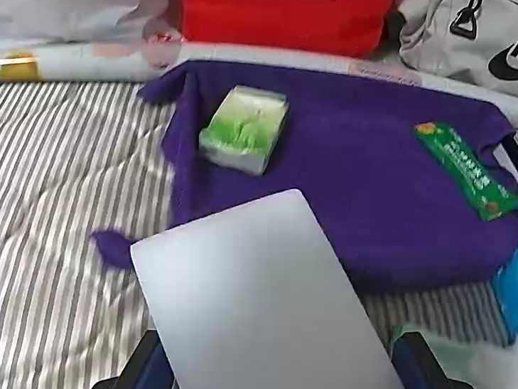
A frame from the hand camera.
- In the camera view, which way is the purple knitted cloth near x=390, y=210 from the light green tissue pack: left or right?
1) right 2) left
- 1)
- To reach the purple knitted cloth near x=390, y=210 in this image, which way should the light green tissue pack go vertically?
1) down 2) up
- 1)
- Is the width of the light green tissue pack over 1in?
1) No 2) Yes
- 2)
